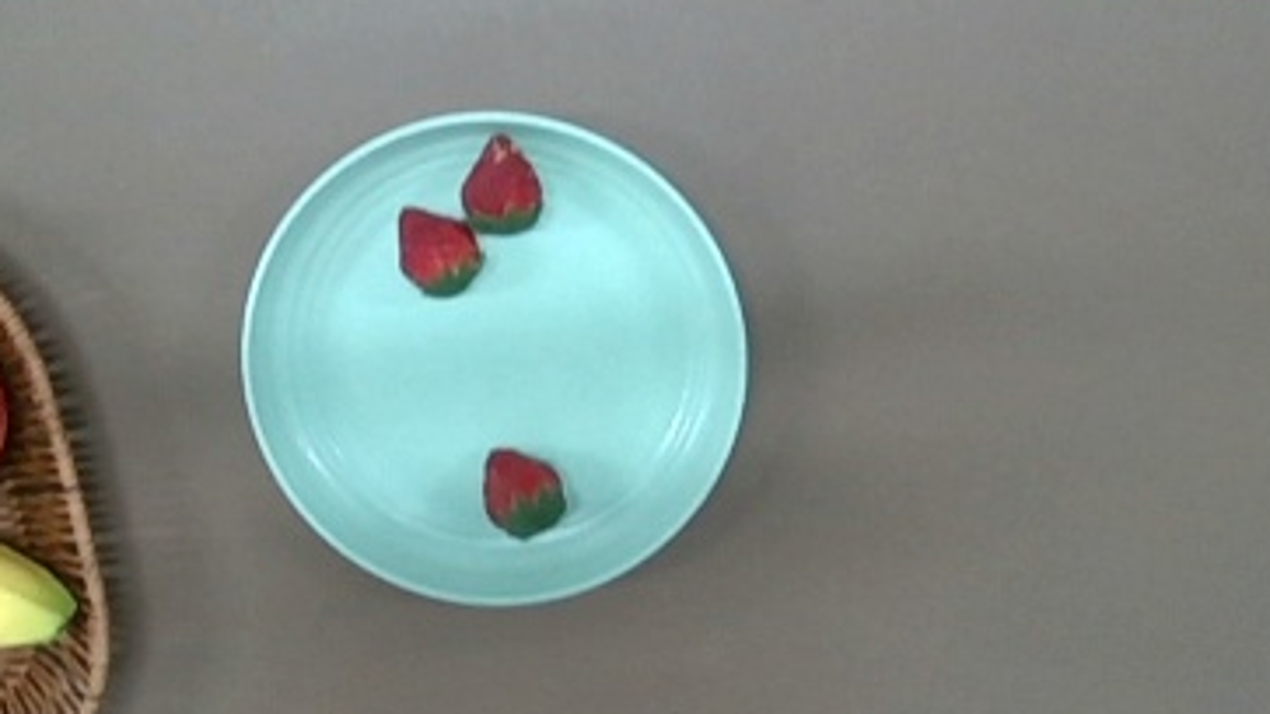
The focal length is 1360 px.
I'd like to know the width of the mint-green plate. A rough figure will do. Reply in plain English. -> In reality, the mint-green plate is 20 centimetres wide.
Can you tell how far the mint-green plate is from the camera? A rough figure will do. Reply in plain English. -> The camera sees the mint-green plate at a depth of 55 centimetres.
